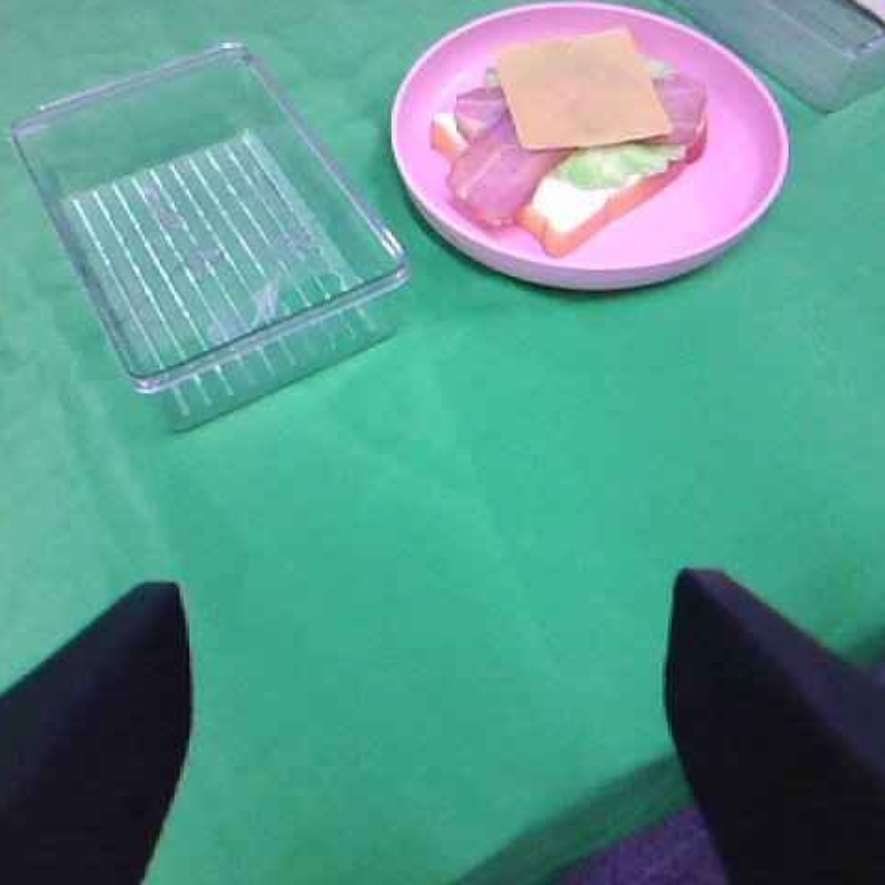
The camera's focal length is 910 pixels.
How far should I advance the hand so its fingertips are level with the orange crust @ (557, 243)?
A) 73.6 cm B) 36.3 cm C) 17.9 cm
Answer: B)
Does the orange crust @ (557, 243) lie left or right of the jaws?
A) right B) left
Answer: A)
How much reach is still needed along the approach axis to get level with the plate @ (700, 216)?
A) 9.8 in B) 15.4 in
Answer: B)
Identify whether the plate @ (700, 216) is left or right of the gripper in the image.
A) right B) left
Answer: A)
